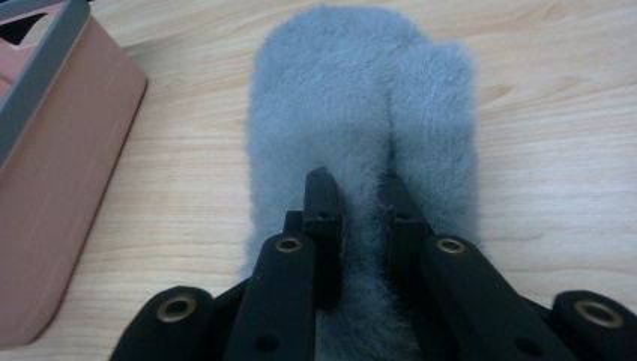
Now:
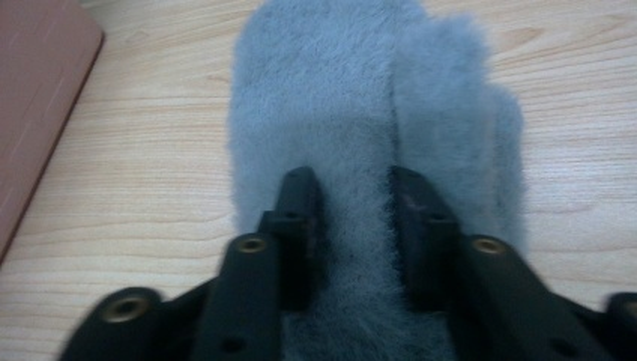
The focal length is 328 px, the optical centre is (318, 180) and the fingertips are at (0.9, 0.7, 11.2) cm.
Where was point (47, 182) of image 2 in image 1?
[105, 209]
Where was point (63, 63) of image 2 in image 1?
[118, 109]
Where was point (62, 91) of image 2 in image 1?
[116, 131]
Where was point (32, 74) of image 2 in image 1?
[96, 120]
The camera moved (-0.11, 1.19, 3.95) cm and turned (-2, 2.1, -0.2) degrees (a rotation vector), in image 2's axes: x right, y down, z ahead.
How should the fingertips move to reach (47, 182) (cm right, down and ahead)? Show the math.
In image 1: (105, 209)
Lens distortion: small
Corrected for the turn = (105, 209) rotated by (2, -2.1, 0.2) degrees = (88, 197)
Parallax in x = 88 − 47 = 41 px
Pixels from centre = 88 − 318 = -230 px
Depth = (focal length × move right − pixels from centre × move ahead) / parallax = (328 × (-0.11) − (-230) × 3.95) / 41 = (-36.08 − (-908.5)) / 41 = 872.42 / 41 = 21.3 cm
Right of the camera ≈ -17.8 cm
Down from the camera ≈ 0.2 cm
Offset = (right, down, depth) − fingertips = (-17.8, 0.2, 21.3) − (0.9, 0.7, 11.2) = (-18.7, -0.5, 10.1) cm
If I closed now, would that point be between the fingertips? no
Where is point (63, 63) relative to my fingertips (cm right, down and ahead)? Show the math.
In image 1: (118, 109)
Lens distortion: small
Corrected for the turn = (118, 109) rotated by (2, -2.1, 0.2) degrees = (100, 94)
Parallax in x = 100 − 63 = 37 px
Pixels from centre = 100 − 318 = -218 px
Depth = (focal length × move right − pixels from centre × move ahead) / parallax = (328 × (-0.11) − (-218) × 3.95) / 37 = (-36.08 − (-861.1)) / 37 = 825.02 / 37 = 22.3 cm
Right of the camera ≈ -17.5 cm
Down from the camera ≈ -8.0 cm
Offset = (right, down, depth) − fingertips = (-17.5, -8.0, 22.3) − (0.9, 0.7, 11.2) = (-18.4, -8.7, 11.1) cm
If I closed now, would that point be between the fingertips? no
